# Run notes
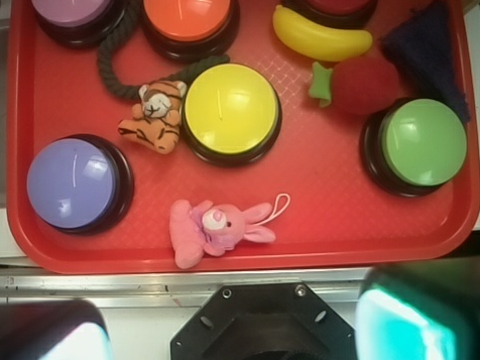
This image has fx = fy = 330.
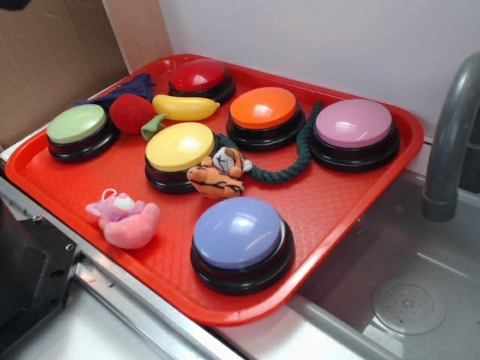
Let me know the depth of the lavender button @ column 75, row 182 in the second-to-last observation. 257mm from the camera.
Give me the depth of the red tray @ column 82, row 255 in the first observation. Depth: 279mm.
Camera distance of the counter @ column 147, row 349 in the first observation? 273mm from the camera.
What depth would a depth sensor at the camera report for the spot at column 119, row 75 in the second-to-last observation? 299mm from the camera.
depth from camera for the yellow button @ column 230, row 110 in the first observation It's 264mm away.
